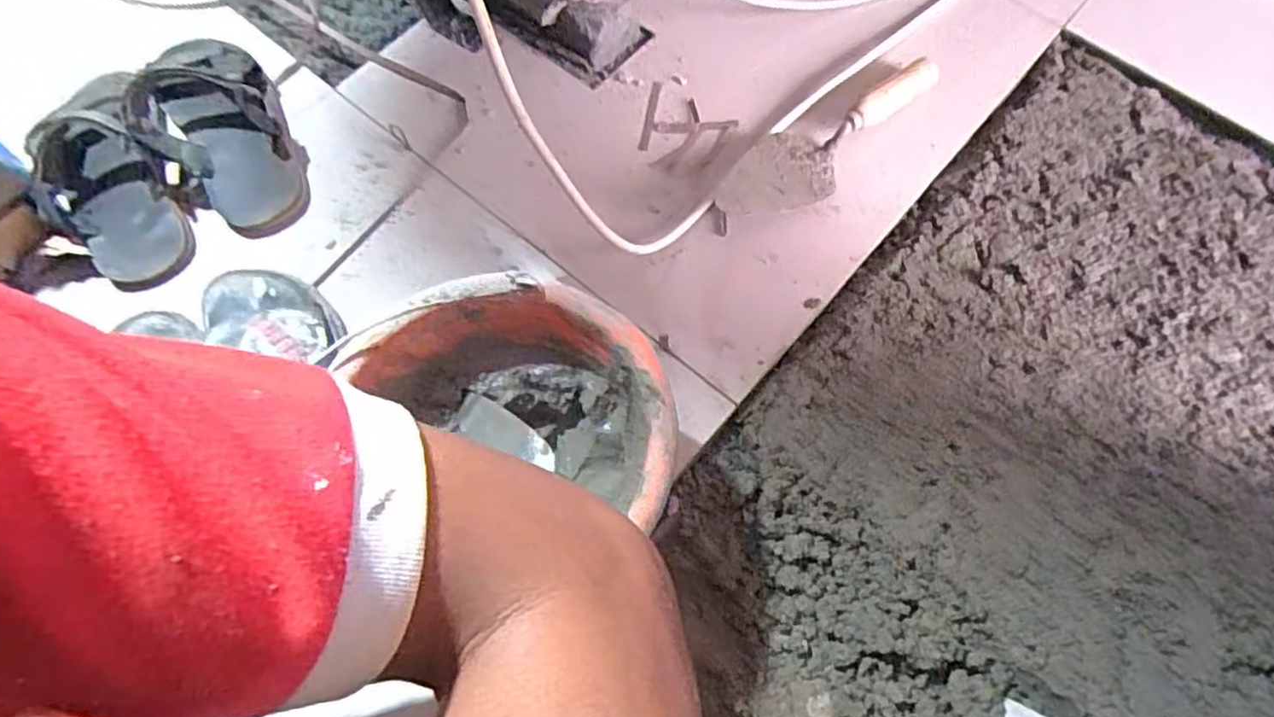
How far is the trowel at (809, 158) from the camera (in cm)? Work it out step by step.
Edges: (714, 205), (938, 80)
True span ~ 27.5 cm
Span in the image = sqrt((938 - 714)**2 + (205 - 80)**2) = 257 px
Focal length ~ 680 px
Depth = focal length * true span / span in the image = 680 * 27.5 / 257 = 72.8 cm
